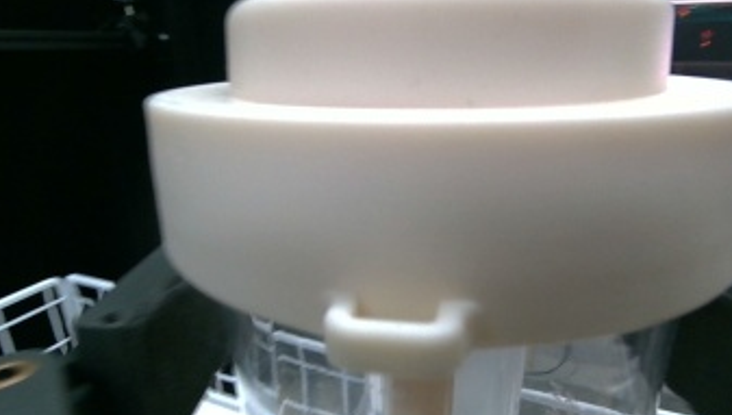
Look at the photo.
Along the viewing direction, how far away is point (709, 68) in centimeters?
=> 157.2
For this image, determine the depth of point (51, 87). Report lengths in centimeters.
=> 100.5
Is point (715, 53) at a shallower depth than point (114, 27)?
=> no
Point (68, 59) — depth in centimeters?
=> 102.7
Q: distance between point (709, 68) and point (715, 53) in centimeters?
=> 5.1
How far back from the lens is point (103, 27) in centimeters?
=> 108.4
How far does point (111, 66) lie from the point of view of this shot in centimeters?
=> 111.3
